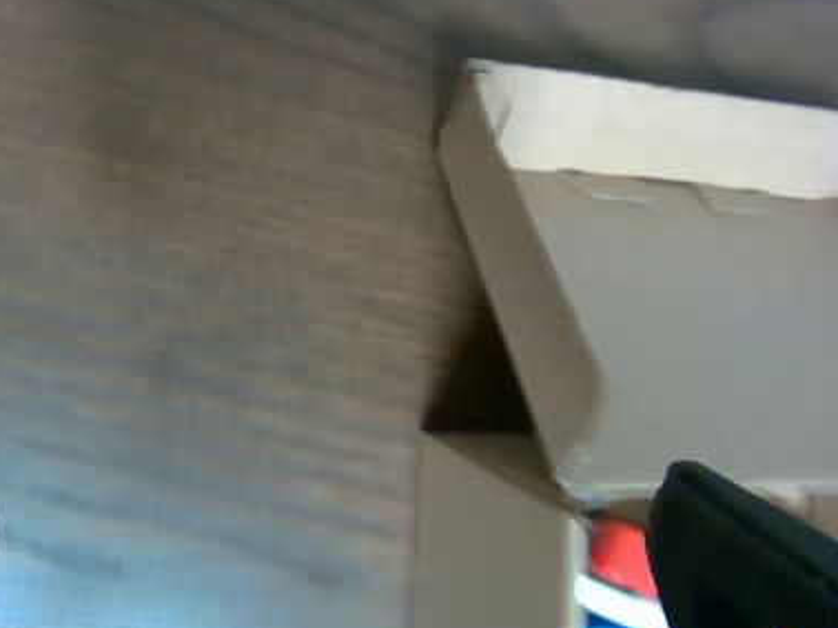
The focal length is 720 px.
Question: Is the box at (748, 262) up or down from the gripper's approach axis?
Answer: down

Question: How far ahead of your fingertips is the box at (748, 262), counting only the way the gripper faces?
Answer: about 168 millimetres

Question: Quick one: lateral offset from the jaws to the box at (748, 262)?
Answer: right: 163 millimetres

